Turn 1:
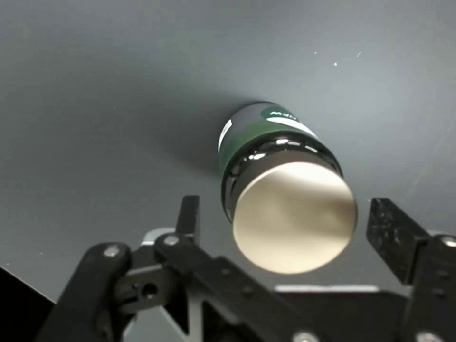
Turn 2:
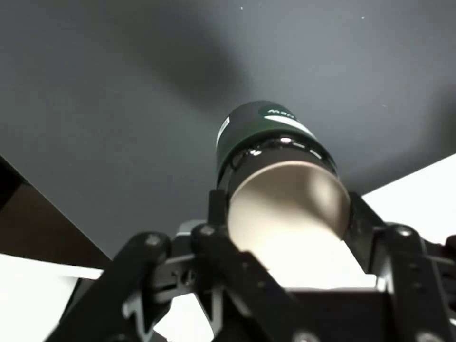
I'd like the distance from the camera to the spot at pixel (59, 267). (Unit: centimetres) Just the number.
79.6
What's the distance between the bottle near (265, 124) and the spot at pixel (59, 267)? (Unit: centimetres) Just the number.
77.0
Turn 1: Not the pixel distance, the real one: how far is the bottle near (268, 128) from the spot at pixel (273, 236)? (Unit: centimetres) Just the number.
6.0
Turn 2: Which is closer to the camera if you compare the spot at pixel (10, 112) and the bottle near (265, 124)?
bottle near (265, 124)
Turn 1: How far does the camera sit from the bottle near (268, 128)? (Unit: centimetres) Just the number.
18.3
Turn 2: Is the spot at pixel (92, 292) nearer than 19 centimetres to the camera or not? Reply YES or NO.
YES.
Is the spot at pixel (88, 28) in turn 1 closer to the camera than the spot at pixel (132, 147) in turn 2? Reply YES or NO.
YES.
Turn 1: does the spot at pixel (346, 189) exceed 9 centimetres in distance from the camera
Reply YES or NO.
YES.
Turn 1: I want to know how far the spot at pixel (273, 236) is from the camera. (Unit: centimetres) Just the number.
15.1
